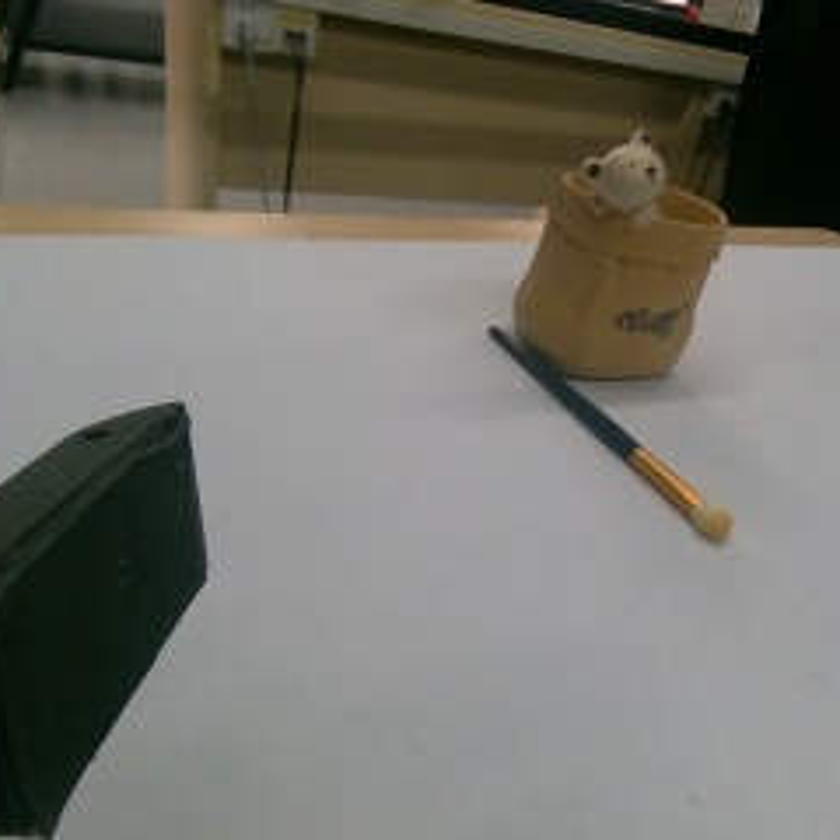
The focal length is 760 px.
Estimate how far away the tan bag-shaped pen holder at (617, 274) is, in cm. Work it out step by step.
Physical span ~ 7.3 cm
Edges: (538, 252), (693, 306)
Apparent span = sqrt((693 - 538)**2 + (306 - 252)**2) = 164 px
Distance from the camera = focal length * physical span / apparent span = 760 * 7.3 / 164 = 33.8 cm
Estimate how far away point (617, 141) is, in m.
1.92
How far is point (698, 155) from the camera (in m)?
1.98
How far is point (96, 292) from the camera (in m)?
0.32
